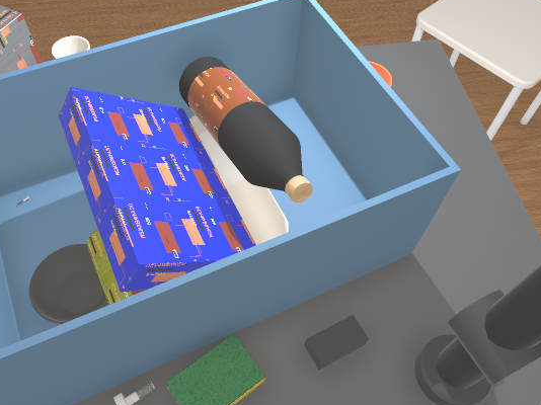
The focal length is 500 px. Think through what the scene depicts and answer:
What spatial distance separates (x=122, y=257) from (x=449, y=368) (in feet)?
1.394

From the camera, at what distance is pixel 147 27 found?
2.336m

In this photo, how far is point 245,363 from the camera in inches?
26.38

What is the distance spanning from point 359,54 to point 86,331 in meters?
0.519

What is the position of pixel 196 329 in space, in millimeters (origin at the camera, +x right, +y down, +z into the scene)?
(-96, 164, 642)

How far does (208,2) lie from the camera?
2455mm

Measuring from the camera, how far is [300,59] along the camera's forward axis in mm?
900

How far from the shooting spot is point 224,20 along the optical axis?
2.551 ft

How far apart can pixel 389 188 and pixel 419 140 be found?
130 millimetres

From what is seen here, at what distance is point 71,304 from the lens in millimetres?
726

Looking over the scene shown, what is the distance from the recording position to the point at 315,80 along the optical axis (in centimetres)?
87.5

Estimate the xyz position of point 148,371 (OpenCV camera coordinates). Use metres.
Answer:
(-0.169, 0.234, 0.684)

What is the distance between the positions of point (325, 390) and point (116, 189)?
1.265 feet

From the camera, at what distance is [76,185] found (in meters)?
0.848

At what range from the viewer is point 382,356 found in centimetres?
71.0

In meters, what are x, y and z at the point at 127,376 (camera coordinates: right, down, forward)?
(-0.192, 0.233, 0.662)
